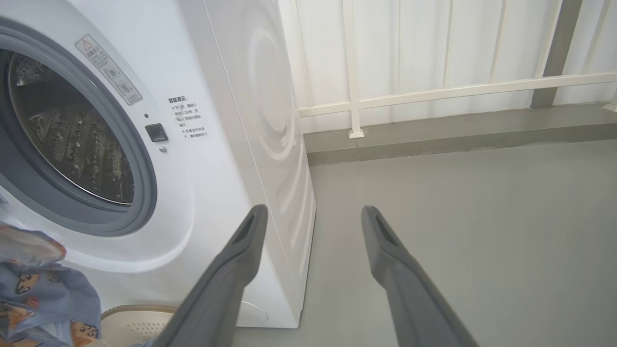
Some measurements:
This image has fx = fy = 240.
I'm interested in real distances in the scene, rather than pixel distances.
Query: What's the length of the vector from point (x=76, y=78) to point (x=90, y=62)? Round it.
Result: ~3 cm
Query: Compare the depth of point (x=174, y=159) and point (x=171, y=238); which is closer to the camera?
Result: Point (x=174, y=159) sits closer.
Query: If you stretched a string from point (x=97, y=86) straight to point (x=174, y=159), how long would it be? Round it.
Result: Close to 12 cm.
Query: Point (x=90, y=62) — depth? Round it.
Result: The camera is 25 cm from point (x=90, y=62).
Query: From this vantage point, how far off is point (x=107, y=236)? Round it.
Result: It's roughly 40 cm from the lens.
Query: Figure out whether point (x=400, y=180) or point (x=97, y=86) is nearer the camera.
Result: Looks like point (x=97, y=86).
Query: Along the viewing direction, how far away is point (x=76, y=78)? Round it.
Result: 25 cm, roughly.
